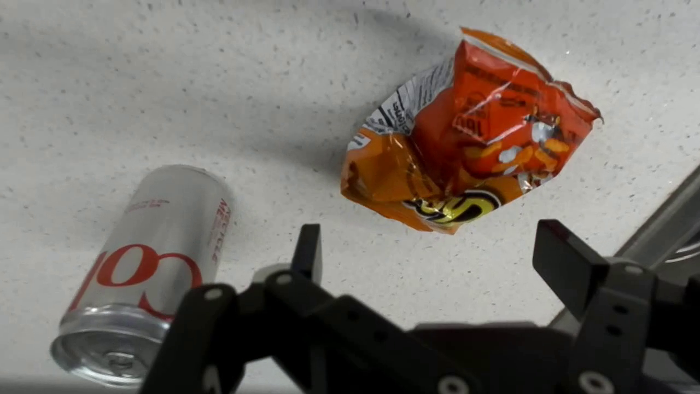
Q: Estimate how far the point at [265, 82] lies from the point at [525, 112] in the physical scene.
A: 4.8 inches
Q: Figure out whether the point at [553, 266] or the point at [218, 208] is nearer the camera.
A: the point at [553, 266]
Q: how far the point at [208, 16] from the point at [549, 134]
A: 6.1 inches
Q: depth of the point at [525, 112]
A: 6.2 inches
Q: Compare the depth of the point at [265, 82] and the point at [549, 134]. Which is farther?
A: the point at [265, 82]
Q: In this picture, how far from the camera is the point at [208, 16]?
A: 7.1 inches
